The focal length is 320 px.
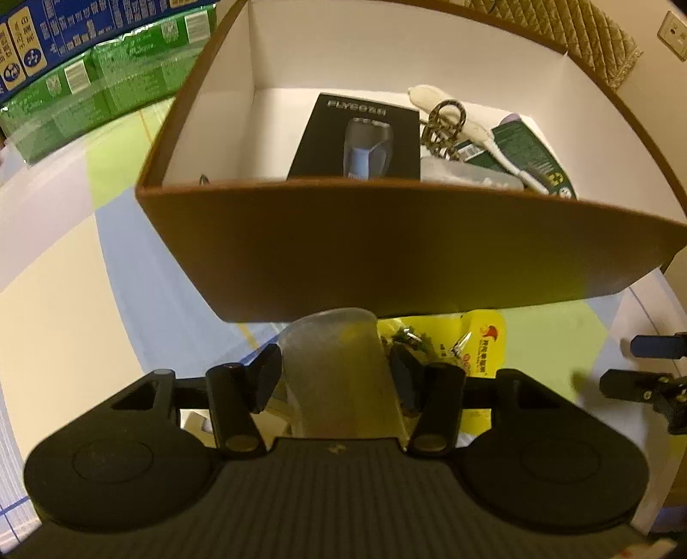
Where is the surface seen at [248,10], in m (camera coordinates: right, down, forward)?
(-0.075, -0.220, 0.191)

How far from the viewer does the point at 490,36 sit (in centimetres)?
22.1

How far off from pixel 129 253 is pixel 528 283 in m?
0.25

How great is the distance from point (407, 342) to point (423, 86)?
0.25 m

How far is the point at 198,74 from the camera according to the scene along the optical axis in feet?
0.37

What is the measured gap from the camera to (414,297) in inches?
6.15

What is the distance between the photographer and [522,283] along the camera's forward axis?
0.15 m

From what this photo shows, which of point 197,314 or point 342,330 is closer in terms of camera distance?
point 342,330

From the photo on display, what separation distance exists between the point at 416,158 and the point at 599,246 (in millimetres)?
125

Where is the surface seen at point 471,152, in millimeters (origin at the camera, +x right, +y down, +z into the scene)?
(115, -106, 246)

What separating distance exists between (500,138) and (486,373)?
200 millimetres

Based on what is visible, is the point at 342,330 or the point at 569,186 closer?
the point at 342,330

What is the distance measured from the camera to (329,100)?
209 millimetres

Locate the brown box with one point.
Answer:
(387, 250)

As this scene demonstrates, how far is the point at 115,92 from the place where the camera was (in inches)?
8.75

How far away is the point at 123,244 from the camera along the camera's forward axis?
0.19 meters

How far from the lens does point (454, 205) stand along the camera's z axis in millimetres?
88

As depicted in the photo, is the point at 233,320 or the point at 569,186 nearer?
the point at 233,320

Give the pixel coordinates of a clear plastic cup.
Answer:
(339, 370)

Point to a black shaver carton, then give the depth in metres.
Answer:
[357, 138], 0.192 metres

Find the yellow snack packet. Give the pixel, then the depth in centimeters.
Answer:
(477, 344), 18.2 centimeters
